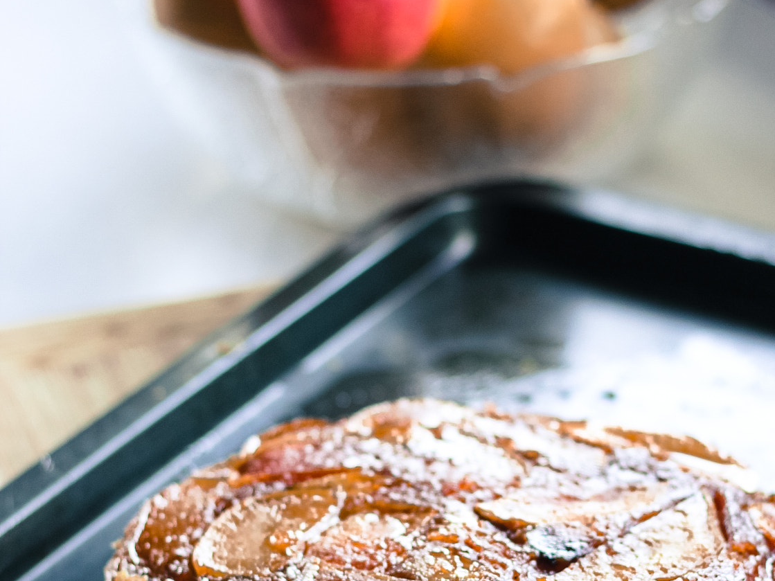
In this image, the depth of the surface at (20, 383) is roughly 31.7 inches.
In this image, the depth of the glass fruit bowl is roughly 34.3 inches.
In this image, the depth of the caramelized apple slice seen at (303, 523) is roughly 26.5 inches.
In this image, the depth of the surface at (143, 436) is roughly 28.9 inches.
In this image, the depth of the surface at (769, 167) is roughly 39.6 inches.
